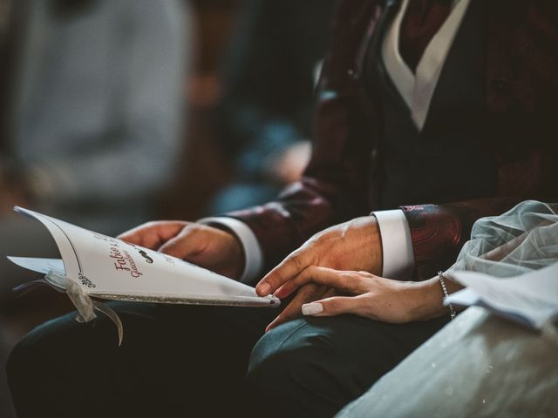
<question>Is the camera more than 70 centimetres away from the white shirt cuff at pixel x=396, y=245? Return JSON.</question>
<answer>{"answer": true}</answer>
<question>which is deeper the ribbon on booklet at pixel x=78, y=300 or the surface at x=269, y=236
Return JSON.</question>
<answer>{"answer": "surface at x=269, y=236"}</answer>
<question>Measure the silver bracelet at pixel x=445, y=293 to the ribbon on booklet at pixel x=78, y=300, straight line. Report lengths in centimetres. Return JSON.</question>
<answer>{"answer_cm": 31.5}</answer>
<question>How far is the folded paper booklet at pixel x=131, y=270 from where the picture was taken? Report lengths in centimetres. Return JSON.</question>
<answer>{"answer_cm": 97.9}</answer>
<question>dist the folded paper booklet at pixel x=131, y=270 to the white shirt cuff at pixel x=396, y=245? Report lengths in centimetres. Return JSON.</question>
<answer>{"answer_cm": 24.7}</answer>
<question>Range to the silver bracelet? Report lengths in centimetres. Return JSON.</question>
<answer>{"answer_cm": 97.3}</answer>
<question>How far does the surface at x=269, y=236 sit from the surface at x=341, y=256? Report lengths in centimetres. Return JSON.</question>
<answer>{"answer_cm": 18.2}</answer>
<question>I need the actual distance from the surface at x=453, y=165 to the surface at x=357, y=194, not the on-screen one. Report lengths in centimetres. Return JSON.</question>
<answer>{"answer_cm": 15.0}</answer>
